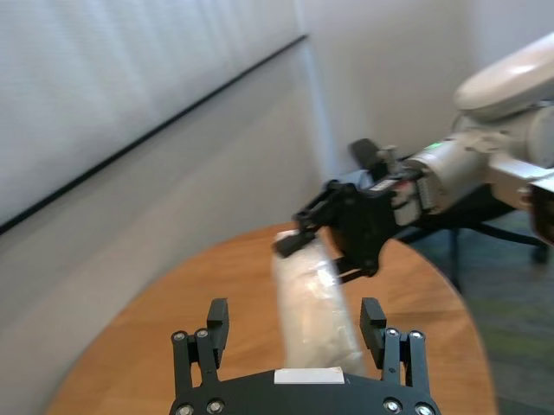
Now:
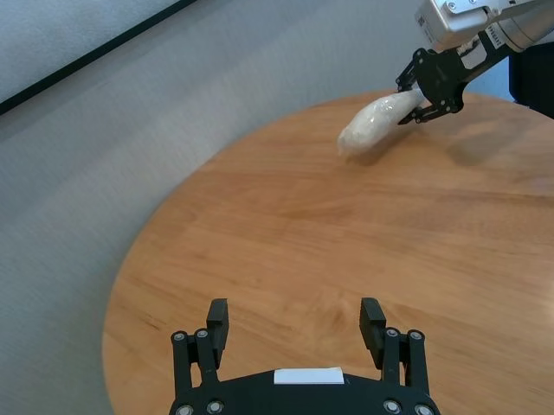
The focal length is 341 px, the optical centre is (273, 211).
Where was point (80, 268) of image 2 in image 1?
out of view
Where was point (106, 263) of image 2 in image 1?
out of view
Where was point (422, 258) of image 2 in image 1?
hidden
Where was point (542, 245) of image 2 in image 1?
hidden
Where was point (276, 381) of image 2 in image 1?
on the gripper
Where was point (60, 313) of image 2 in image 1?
out of view
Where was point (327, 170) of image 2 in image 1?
[240, 310]
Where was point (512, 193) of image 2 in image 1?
[389, 311]
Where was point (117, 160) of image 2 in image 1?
[14, 337]
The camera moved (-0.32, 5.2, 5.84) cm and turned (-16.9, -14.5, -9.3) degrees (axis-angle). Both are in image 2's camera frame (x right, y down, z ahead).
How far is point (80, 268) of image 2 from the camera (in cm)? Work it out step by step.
Match in image 1: out of view, so can't triangulate
Depth ≈ 56.6 cm
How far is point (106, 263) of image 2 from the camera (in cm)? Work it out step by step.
Match in image 1: out of view, so can't triangulate
Depth ≈ 59.2 cm
